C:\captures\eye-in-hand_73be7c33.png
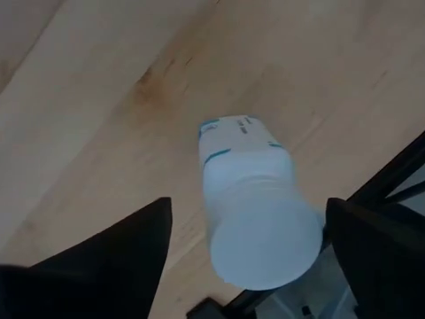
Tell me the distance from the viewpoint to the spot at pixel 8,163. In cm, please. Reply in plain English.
The range from the camera to the spot at pixel 8,163 is 16.4 cm.
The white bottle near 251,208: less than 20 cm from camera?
yes
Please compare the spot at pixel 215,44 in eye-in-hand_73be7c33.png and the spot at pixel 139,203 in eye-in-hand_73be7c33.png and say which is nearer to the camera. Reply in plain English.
The nearer to the camera, of the spot at pixel 215,44 in eye-in-hand_73be7c33.png and the spot at pixel 139,203 in eye-in-hand_73be7c33.png, is the spot at pixel 215,44 in eye-in-hand_73be7c33.png.
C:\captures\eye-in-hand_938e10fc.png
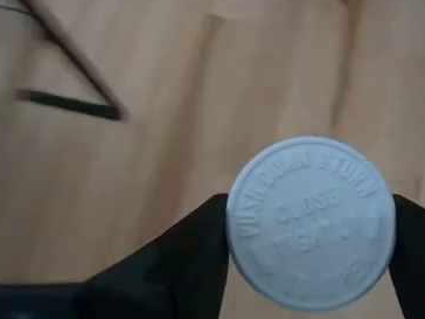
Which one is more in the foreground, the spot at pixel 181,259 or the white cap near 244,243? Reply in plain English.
Of the spot at pixel 181,259 and the white cap near 244,243, the lower depth value goes to the spot at pixel 181,259.
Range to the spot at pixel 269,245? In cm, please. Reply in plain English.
From the viewpoint of this photo, the spot at pixel 269,245 is 9.7 cm away.
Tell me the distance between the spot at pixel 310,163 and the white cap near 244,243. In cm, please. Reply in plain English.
distance from the spot at pixel 310,163 to the white cap near 244,243 is roughly 2.7 cm
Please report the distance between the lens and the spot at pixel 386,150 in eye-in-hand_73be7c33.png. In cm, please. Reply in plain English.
In camera coordinates, the spot at pixel 386,150 in eye-in-hand_73be7c33.png has a depth of 18.6 cm.
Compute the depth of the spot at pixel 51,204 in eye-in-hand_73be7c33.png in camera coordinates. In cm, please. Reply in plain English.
The z-distance from the camera to the spot at pixel 51,204 in eye-in-hand_73be7c33.png is 17.6 cm.
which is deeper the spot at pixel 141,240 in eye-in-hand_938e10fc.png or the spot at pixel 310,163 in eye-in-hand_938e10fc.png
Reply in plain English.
Of the pair the spot at pixel 141,240 in eye-in-hand_938e10fc.png and the spot at pixel 310,163 in eye-in-hand_938e10fc.png, the one farther out is the spot at pixel 141,240 in eye-in-hand_938e10fc.png.
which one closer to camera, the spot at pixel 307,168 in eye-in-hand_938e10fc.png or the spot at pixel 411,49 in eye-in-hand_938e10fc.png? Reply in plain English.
Between the spot at pixel 307,168 in eye-in-hand_938e10fc.png and the spot at pixel 411,49 in eye-in-hand_938e10fc.png, the one that comes first in depth is the spot at pixel 307,168 in eye-in-hand_938e10fc.png.
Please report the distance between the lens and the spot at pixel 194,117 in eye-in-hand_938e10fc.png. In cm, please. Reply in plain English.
Measured from the camera, the spot at pixel 194,117 in eye-in-hand_938e10fc.png is 35.2 cm away.
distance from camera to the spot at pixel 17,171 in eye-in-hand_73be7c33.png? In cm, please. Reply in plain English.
From where the picture was taken, the spot at pixel 17,171 in eye-in-hand_73be7c33.png is about 16.6 cm away.
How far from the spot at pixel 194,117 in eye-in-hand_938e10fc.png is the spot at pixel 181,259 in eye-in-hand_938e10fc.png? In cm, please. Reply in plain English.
A string stretched from the spot at pixel 181,259 in eye-in-hand_938e10fc.png to the spot at pixel 194,117 in eye-in-hand_938e10fc.png would measure 28.8 cm.
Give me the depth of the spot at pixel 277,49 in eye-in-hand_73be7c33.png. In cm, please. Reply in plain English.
The spot at pixel 277,49 in eye-in-hand_73be7c33.png lies at roughly 15.4 cm from the camera.
